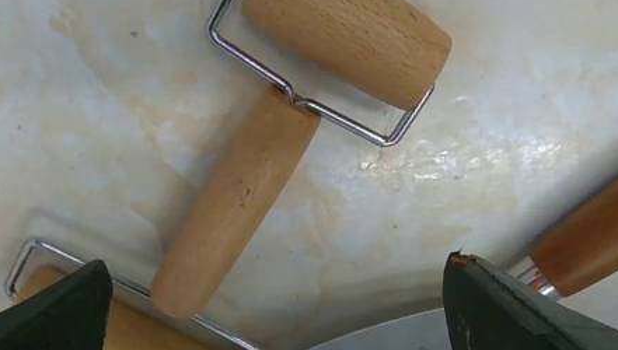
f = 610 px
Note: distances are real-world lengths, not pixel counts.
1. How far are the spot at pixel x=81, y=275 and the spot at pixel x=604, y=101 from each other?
about 17 cm
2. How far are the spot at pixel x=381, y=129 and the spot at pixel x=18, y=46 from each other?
about 13 cm
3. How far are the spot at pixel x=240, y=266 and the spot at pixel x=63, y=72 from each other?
about 10 cm
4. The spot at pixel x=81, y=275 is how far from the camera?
about 13 cm
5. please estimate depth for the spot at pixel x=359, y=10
about 17 cm
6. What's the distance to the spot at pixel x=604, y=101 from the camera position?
about 21 cm
